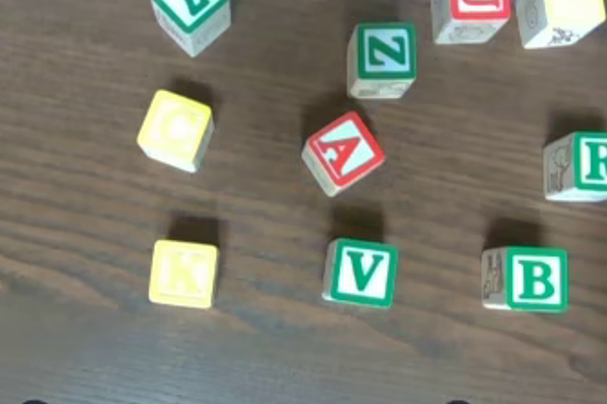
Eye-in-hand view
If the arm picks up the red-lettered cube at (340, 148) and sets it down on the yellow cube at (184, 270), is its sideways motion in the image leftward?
yes
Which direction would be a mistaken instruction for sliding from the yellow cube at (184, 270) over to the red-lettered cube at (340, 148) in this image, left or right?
left
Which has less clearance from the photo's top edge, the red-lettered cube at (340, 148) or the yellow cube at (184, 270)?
the red-lettered cube
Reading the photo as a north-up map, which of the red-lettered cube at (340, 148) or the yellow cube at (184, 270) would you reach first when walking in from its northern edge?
the red-lettered cube
